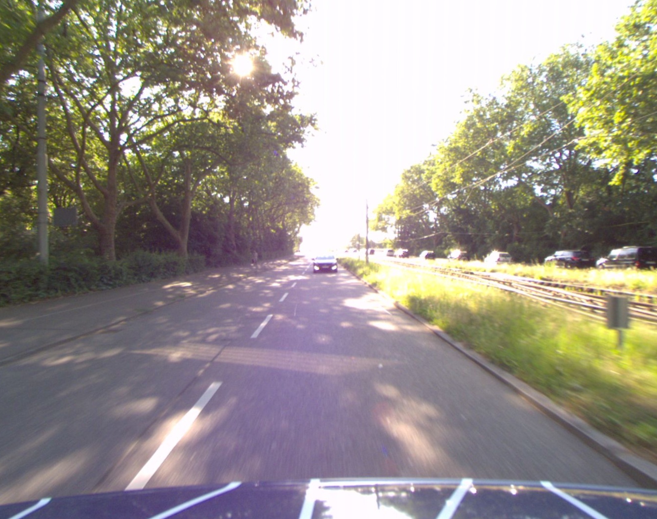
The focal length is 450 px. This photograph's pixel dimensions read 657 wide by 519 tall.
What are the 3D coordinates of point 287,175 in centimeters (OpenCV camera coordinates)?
(-424, -845, 4522)

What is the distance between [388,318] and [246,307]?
15.7 feet

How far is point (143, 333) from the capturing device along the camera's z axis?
33.1 feet

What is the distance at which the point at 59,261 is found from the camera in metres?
17.0

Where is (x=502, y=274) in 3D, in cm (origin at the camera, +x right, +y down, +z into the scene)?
(1049, 89, 2762)

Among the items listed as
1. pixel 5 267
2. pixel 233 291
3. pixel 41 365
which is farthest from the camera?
pixel 233 291

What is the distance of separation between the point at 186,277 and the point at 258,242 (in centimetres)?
3493

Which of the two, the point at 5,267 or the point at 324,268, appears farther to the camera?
the point at 324,268

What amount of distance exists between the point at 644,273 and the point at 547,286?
3.62 meters

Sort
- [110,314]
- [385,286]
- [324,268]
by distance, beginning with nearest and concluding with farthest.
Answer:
[110,314] < [385,286] < [324,268]

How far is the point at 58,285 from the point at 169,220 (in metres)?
20.2

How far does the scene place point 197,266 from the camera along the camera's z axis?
33.3 meters

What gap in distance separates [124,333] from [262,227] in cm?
6931

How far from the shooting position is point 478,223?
213 feet

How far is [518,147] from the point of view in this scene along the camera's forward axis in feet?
123

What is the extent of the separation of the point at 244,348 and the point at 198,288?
13418 millimetres

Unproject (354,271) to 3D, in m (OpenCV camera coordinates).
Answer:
(1.74, 0.83, 31.63)

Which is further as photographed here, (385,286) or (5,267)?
(385,286)

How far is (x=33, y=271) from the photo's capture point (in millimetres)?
14308

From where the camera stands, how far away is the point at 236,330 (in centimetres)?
990

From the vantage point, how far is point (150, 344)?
28.6 feet

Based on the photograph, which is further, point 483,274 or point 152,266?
point 483,274

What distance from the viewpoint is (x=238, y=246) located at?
168 ft
